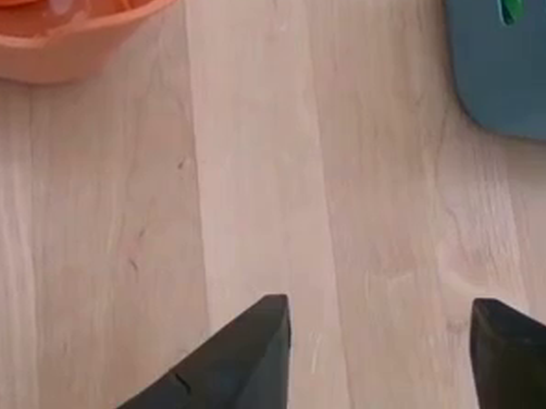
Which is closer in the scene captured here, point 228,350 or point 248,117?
point 228,350

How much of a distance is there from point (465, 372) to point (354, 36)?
0.14m

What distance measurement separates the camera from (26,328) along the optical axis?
0.528ft

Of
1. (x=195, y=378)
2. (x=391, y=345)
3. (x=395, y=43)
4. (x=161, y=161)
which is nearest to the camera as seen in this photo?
(x=195, y=378)

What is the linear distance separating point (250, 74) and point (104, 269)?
0.268ft

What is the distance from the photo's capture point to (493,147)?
0.26 metres

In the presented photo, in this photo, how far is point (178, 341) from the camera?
0.582 ft

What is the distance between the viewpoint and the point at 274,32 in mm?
216

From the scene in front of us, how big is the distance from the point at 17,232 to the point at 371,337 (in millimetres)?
116

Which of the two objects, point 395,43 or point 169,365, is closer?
point 169,365

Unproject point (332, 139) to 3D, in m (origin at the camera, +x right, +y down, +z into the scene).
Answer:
(0.022, -0.023, 0.217)

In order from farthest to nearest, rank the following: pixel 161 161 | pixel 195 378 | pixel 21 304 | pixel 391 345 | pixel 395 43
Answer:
pixel 395 43 > pixel 391 345 > pixel 161 161 > pixel 21 304 > pixel 195 378

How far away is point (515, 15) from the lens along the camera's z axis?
0.720ft

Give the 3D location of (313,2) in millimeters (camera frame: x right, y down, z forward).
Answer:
(16, -75, 227)

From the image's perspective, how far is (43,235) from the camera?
168mm

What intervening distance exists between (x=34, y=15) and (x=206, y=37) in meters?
0.05

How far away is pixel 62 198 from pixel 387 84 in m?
0.13

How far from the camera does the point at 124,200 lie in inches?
7.08

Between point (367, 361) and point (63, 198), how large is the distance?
110 mm

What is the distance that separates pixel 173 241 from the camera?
183mm

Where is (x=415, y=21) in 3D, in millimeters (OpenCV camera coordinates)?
(60, -76, 249)

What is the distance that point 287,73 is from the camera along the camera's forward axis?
0.21 meters

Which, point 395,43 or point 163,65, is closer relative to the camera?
point 163,65
